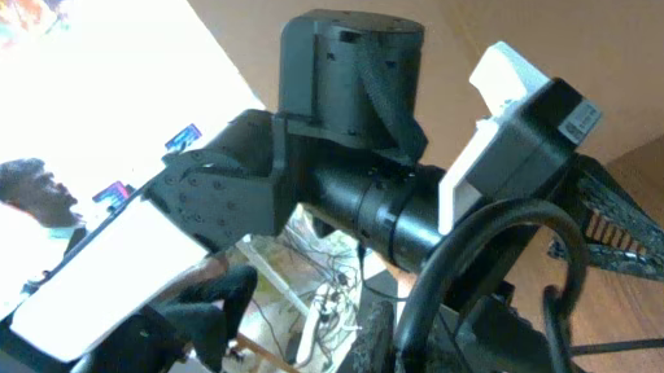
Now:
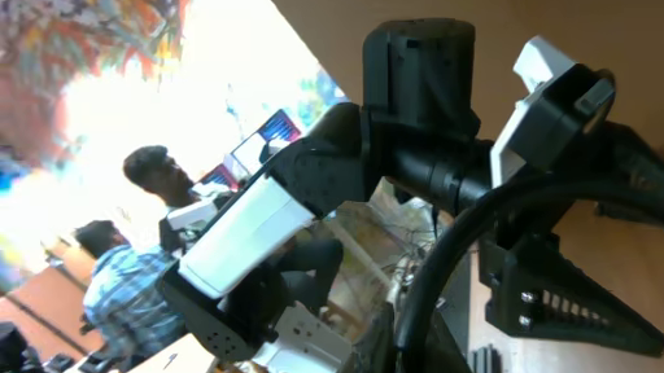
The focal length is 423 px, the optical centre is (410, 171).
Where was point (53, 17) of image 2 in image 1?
out of view
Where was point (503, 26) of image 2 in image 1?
[438, 44]
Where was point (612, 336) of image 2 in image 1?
moved
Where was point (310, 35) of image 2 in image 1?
[227, 37]
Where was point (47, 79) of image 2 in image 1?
out of view
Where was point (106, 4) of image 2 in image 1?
out of view
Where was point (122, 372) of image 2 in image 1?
out of view
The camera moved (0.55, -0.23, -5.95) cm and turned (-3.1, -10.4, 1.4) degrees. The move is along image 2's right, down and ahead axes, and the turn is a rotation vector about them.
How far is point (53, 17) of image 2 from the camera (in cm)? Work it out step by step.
Same point in image 1: out of view, so can't triangulate
Estimated depth ≈ 250.0 cm
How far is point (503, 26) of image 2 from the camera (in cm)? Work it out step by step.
Same point in image 1: (438, 44)
Lens distortion: small
With the camera's turn undone = (438, 44) rotated by (3.1, 10.4, -1.4) degrees = (515, 13)
Parallax in y = 13 - 26 = -13 px
Pixels from centre = 13 - 171 = -158 px
Depth = (focal length × move down - pixels from centre × move ahead) / parallax = (423 × (-0.23) - (-158) × (-5.95)) / (-13) = (-97.29 - 940.1) / (-13) = -1037.39 / (-13) = 79.8 cm
